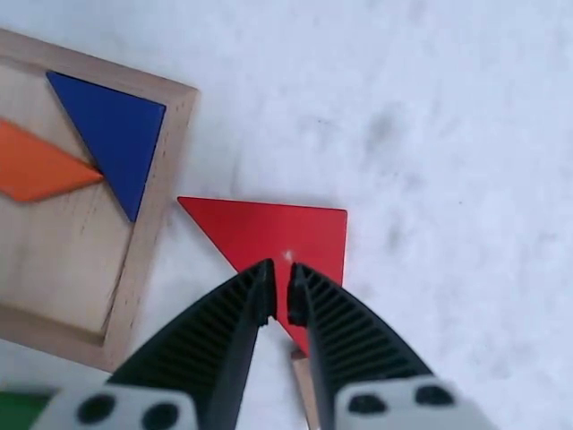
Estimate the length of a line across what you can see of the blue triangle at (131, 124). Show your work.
Actual size ≈ 3.4 cm
Endpoints: (87, 149), (164, 106)
Size in pixels = √((164 - 87)² + (149 - 106)²) = 88 px
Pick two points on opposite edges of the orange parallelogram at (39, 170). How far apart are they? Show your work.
Actual size ≈ 2.6 cm
Endpoints: (24, 202), (53, 144)
Size in pixels = √((53 - 24)² + (202 - 144)²) = 65 px
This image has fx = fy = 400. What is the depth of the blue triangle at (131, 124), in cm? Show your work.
Distance = focal length × actual size / size in pixels = 400 × 3.4 / 88 = 15.5 cm
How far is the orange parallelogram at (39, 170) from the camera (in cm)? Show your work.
Distance = focal length × actual size / size in pixels = 400 × 2.6 / 65 = 16.0 cm
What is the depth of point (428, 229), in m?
0.171
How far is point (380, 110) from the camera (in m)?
0.166
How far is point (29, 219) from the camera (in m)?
0.164
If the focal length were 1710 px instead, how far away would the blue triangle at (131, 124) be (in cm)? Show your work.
Distance = focal length × actual size / size in pixels = 1710 × 3.4 / 88 = 66.1 cm
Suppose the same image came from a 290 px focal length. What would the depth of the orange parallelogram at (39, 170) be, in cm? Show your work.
Distance = focal length × actual size / size in pixels = 290 × 2.6 / 65 = 11.6 cm
